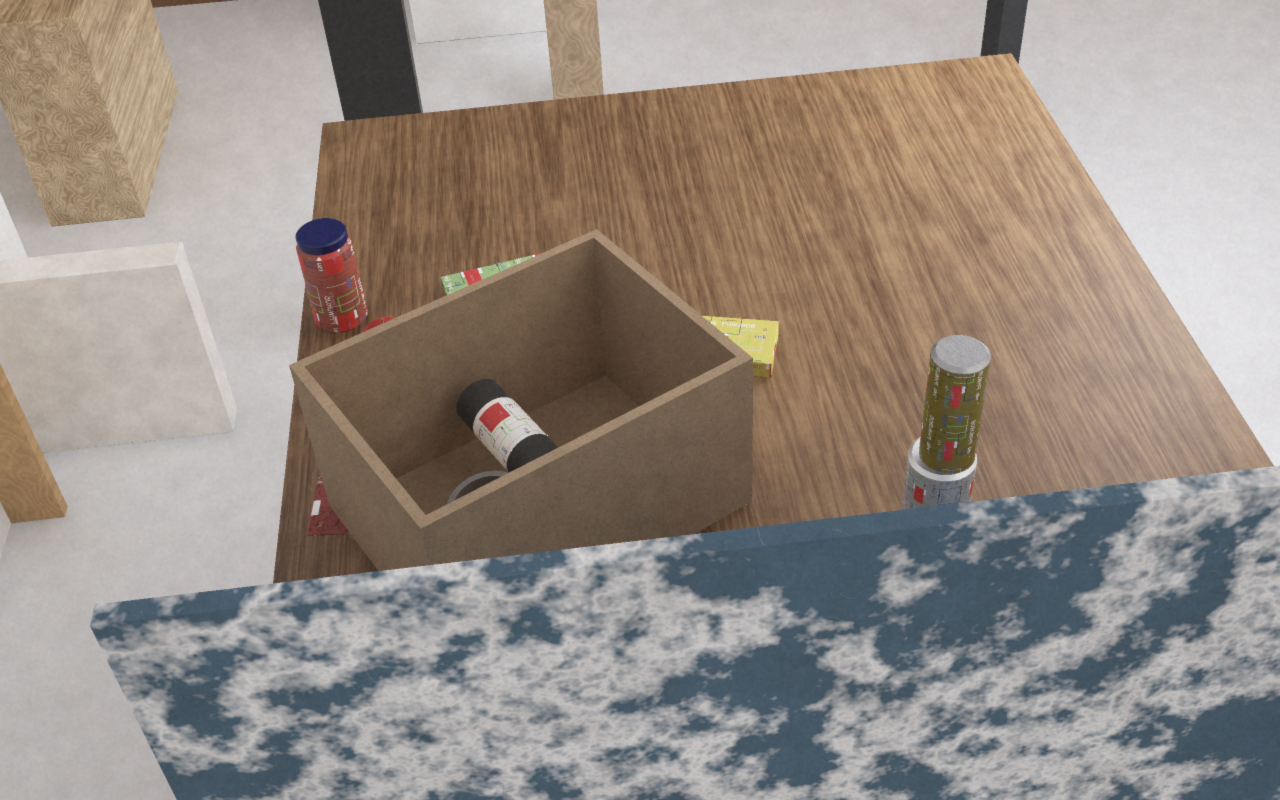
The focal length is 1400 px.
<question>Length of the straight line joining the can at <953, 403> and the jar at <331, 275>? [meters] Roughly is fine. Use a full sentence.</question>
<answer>The straight-line distance between the can at <953, 403> and the jar at <331, 275> is 0.9m.</answer>
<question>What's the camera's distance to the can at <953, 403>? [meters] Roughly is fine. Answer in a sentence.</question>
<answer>The distance from the camera to the can at <953, 403> comes out to 1.3m.</answer>
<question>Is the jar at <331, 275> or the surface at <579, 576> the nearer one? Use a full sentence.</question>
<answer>Between the jar at <331, 275> and the surface at <579, 576>, the one more in the foreground is the surface at <579, 576>.</answer>
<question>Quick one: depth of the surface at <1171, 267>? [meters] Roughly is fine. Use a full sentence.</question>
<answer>The picture puts the surface at <1171, 267> at a depth of 3.4m.</answer>
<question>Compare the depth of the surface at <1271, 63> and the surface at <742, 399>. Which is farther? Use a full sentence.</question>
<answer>Of the pair the surface at <1271, 63> and the surface at <742, 399>, the one farther out is the surface at <1271, 63>.</answer>
